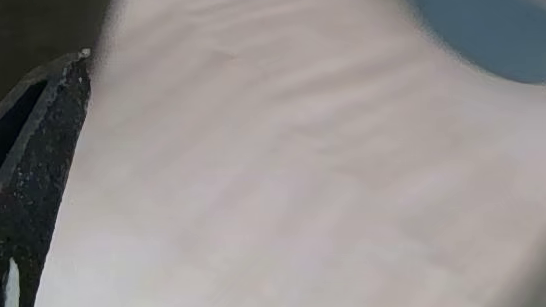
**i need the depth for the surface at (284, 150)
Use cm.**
28 cm

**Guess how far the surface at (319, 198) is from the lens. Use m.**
0.27 m

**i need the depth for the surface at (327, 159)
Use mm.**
280 mm

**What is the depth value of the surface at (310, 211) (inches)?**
10 in

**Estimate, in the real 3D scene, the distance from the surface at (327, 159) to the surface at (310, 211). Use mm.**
30 mm

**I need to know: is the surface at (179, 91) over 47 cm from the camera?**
no

